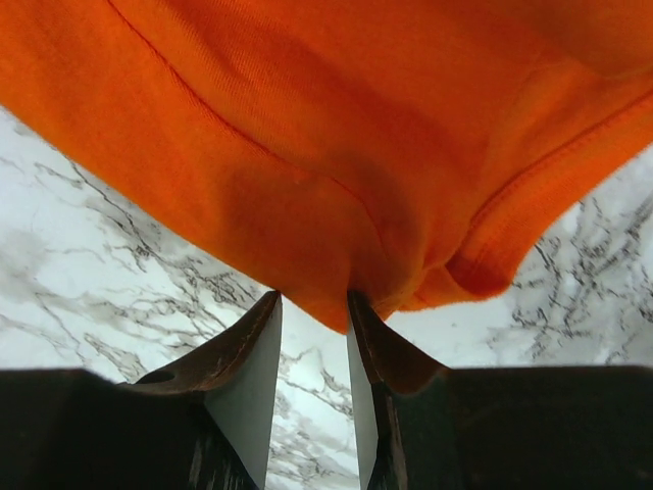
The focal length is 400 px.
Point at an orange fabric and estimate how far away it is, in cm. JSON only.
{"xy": [386, 148], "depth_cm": 11.8}
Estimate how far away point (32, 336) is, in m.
0.205
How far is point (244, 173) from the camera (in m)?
0.124
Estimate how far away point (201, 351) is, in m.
0.091
